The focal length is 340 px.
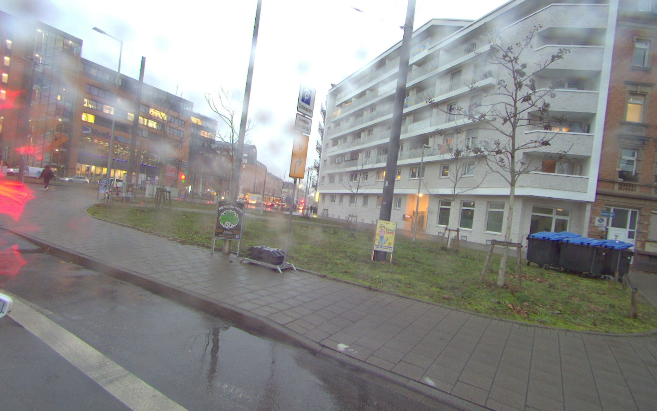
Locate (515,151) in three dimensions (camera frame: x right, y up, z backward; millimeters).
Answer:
(4293, 1401, -7796)

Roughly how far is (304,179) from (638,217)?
1047 inches

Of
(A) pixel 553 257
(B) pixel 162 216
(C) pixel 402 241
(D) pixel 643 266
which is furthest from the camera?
(D) pixel 643 266

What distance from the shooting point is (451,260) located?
39.6 feet

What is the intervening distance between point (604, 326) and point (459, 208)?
81.8 feet

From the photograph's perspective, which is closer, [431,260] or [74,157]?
[431,260]

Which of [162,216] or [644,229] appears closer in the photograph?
[162,216]

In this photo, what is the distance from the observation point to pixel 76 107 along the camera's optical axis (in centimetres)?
7597

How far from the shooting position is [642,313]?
24.3 ft

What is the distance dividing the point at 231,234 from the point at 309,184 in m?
2.51

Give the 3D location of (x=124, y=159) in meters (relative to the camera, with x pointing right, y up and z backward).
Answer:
(-9.85, 2.53, -16.13)

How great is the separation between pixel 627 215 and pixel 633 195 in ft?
4.37

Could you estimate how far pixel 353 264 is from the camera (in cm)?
935

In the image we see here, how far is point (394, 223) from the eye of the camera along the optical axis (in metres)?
10.2

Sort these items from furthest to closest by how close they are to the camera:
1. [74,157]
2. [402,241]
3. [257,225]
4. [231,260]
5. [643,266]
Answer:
[74,157], [643,266], [402,241], [257,225], [231,260]

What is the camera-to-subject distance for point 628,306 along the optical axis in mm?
7913

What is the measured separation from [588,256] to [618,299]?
13.6 feet

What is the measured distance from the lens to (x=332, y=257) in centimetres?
977

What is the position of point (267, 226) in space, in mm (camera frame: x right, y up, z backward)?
(-3181, -604, -17283)

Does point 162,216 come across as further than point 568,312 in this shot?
Yes

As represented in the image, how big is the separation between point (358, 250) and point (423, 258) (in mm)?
2327

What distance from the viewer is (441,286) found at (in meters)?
7.67

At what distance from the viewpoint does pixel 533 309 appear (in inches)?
253
